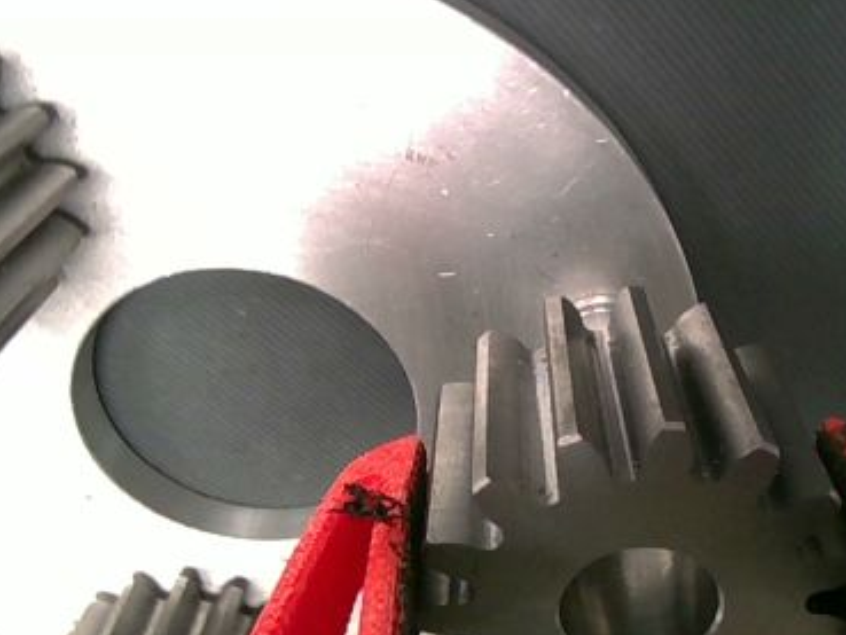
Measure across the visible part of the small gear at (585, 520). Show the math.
True span ~ 3.7 cm
Opposite edges: (429, 520), (837, 520)
Span in the image = 837 - 429 = 408 px
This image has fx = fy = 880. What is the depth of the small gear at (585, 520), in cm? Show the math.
Distance = focal length * true span / span in the image = 880 * 3.7 / 408 = 8.0 cm
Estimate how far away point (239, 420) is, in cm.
14.0
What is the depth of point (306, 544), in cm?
7.5
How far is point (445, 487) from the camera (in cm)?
8.3
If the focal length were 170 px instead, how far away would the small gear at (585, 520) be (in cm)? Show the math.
Distance = focal length * true span / span in the image = 170 * 3.7 / 408 = 1.5 cm
